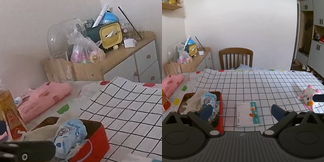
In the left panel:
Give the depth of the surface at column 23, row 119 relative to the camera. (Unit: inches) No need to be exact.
29 inches.
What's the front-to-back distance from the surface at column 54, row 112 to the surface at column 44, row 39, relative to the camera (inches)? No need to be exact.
15 inches.
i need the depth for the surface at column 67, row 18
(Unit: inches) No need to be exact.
49 inches.
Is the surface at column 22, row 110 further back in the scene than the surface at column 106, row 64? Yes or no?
No.
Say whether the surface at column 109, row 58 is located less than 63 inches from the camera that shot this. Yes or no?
Yes.
